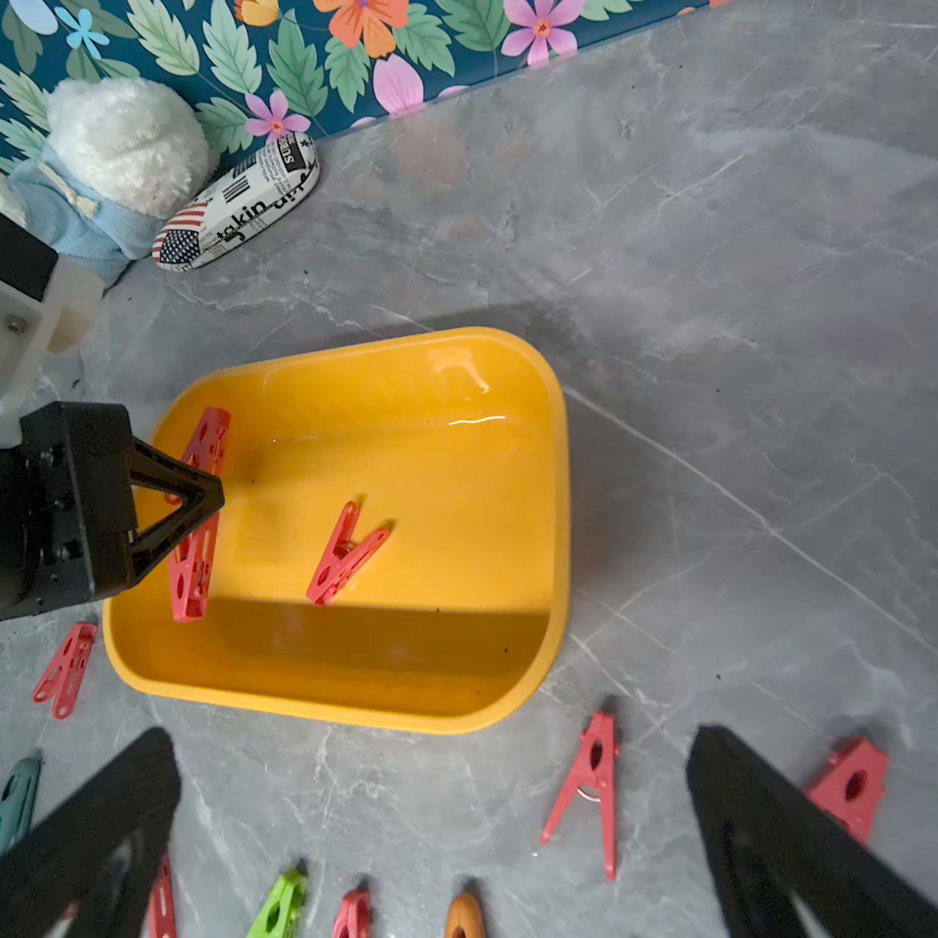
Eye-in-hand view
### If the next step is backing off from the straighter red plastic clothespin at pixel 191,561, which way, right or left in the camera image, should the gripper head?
right

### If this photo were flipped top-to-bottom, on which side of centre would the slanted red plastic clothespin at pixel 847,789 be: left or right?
right

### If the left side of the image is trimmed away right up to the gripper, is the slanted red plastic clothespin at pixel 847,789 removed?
no

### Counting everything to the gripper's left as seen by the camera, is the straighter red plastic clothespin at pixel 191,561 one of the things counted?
yes

